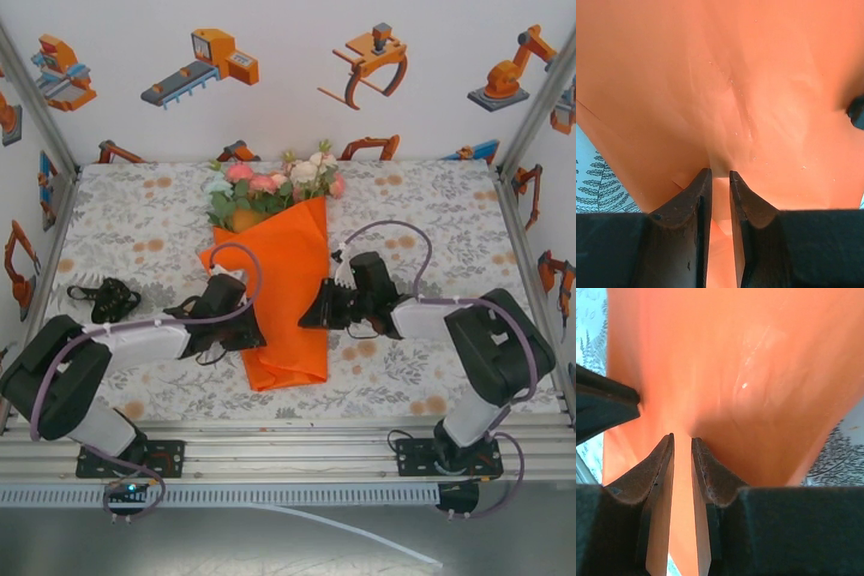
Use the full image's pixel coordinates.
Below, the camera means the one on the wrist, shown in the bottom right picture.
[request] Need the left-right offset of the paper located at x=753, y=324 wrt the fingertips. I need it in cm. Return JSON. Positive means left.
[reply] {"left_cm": -3.3}
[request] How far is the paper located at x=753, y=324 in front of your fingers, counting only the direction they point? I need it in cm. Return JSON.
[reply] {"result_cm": 2.6}
